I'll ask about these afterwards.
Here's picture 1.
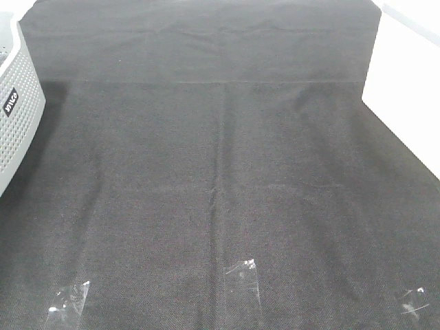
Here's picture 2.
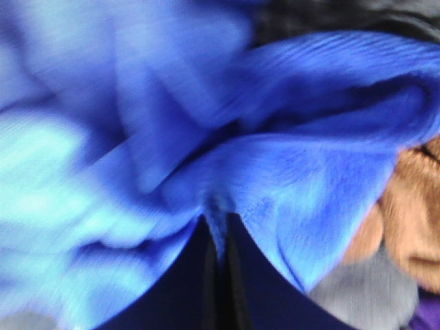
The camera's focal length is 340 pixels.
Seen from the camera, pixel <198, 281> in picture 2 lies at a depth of eight centimetres.
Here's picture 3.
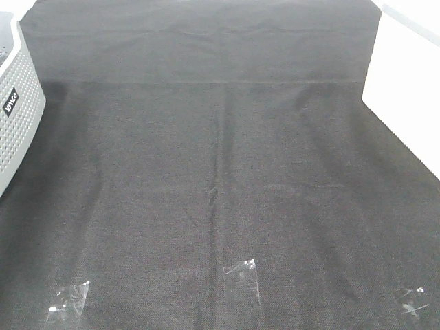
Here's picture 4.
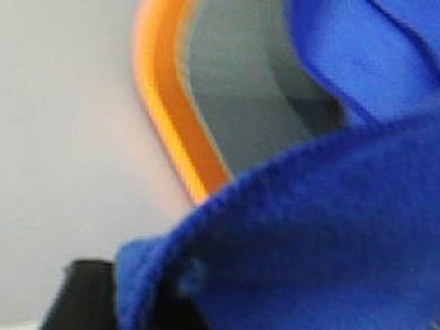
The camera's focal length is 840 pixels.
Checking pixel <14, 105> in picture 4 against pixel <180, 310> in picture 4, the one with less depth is pixel <180, 310> in picture 4.
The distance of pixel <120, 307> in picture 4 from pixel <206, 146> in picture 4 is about thirty-three centimetres.
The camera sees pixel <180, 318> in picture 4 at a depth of ten centimetres.
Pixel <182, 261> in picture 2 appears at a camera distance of nine centimetres.
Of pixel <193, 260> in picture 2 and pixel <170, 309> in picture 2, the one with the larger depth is pixel <193, 260> in picture 2.
